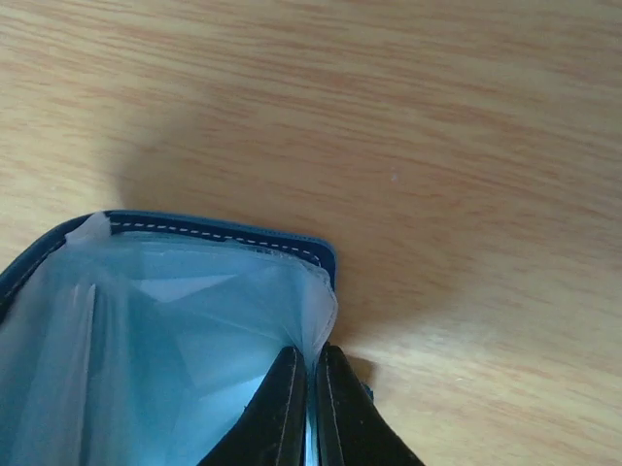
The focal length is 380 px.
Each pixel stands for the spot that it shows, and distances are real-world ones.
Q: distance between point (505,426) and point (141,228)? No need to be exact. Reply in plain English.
Around 10 centimeters.
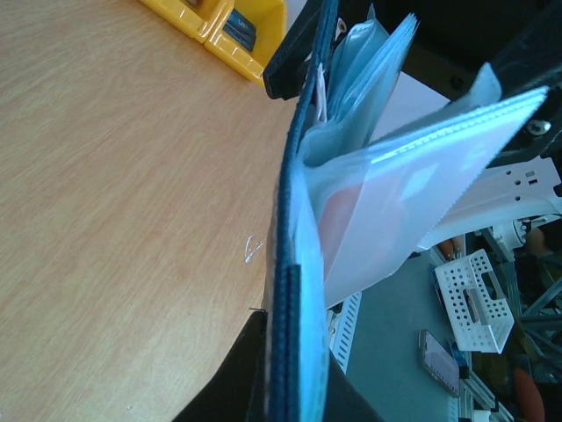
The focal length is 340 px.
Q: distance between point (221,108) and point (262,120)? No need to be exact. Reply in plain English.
Around 9 centimeters.
